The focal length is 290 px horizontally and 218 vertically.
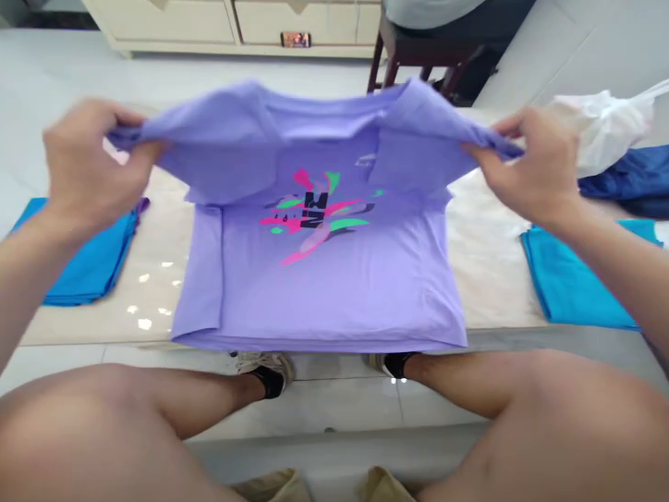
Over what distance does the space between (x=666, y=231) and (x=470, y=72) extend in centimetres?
90.5

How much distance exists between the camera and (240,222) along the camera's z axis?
0.516 m

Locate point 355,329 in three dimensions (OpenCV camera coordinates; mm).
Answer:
(30, 154, 412)

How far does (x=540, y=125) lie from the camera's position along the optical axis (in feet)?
0.873

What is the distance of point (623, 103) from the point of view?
52.2 cm

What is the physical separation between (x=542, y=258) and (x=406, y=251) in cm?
22.5

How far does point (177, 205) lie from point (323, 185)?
0.263 meters

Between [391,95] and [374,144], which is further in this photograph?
[374,144]

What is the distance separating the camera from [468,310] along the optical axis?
44.0 cm

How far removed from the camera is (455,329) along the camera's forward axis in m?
0.412

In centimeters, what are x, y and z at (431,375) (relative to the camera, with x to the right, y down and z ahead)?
(17.0, 29.0, 47.9)

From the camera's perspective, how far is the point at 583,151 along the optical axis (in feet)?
1.749

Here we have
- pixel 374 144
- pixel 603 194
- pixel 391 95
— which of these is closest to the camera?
pixel 391 95

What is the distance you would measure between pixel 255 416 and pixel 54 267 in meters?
0.720

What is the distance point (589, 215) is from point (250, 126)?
0.333 m

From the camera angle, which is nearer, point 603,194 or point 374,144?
point 374,144

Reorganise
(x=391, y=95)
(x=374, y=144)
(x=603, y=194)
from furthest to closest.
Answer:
(x=603, y=194), (x=374, y=144), (x=391, y=95)

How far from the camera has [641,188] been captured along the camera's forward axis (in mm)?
555

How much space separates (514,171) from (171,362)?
0.908 meters

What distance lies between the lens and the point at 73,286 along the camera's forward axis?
401mm

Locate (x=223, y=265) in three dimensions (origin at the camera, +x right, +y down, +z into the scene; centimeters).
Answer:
(-18.0, 3.3, 46.3)

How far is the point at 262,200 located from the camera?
0.519 m
